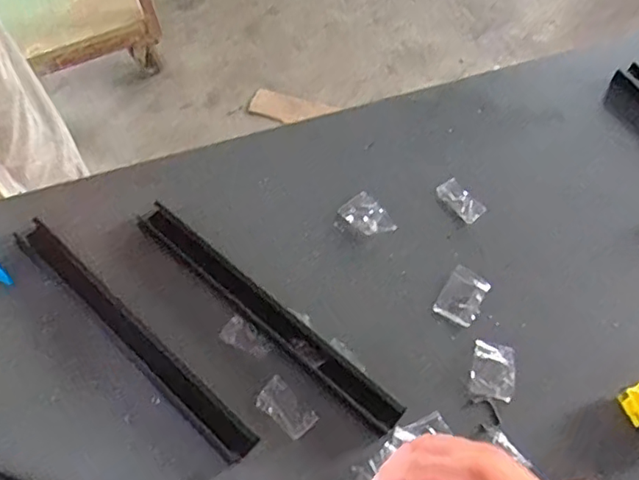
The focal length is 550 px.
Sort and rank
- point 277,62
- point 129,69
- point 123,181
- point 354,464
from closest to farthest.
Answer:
point 354,464 → point 123,181 → point 129,69 → point 277,62

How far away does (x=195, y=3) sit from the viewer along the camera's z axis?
2109mm

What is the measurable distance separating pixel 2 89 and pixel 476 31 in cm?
190.2

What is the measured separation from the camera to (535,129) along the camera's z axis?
2.689ft

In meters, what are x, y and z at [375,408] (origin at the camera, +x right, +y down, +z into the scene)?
(0.059, 0.179, 0.587)

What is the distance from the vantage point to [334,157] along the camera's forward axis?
0.770m

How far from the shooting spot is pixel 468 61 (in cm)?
215.0

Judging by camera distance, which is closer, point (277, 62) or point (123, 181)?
point (123, 181)

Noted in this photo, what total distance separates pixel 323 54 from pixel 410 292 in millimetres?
1527

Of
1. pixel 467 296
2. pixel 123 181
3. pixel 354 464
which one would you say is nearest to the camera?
pixel 354 464

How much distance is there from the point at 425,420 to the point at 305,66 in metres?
1.634

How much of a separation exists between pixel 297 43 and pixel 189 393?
1670 mm

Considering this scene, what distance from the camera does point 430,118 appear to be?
79.6cm

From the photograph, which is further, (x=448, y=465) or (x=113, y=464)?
(x=113, y=464)

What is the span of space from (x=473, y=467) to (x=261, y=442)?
29.0cm

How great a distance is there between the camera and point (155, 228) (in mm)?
696

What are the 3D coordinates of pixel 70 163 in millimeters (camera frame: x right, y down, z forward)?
(-597, -183, 1326)

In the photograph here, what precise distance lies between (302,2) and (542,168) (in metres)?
1.544

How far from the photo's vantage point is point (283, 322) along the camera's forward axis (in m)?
0.632

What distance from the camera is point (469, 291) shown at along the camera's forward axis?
681 mm

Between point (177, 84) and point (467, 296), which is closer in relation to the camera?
point (467, 296)

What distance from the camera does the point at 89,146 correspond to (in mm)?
1748

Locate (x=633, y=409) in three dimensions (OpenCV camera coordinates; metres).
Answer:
(0.341, 0.184, 0.599)
